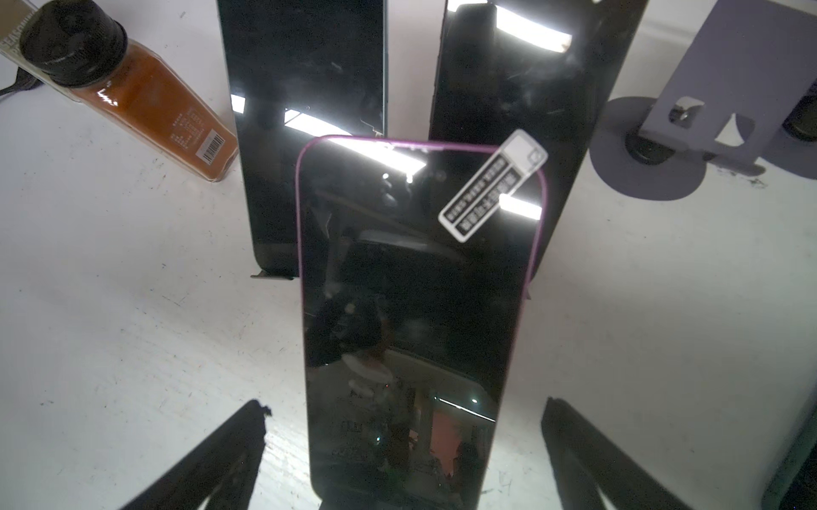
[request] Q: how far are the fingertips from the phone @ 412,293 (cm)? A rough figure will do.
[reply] 4 cm
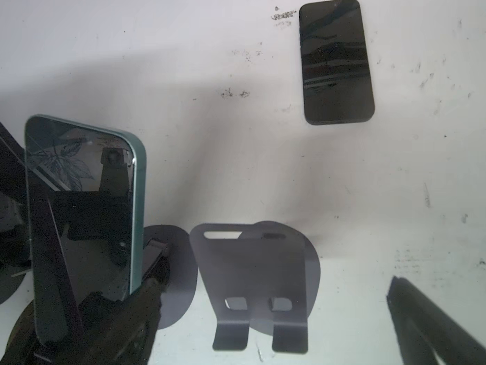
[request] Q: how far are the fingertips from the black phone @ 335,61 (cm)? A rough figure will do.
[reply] 23 cm
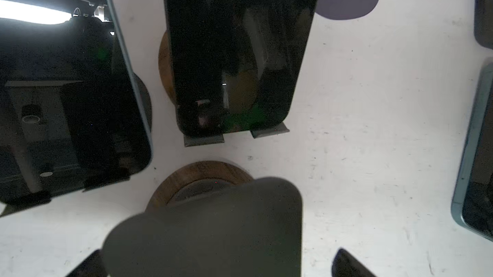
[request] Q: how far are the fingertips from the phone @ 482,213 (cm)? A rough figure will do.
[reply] 24 cm
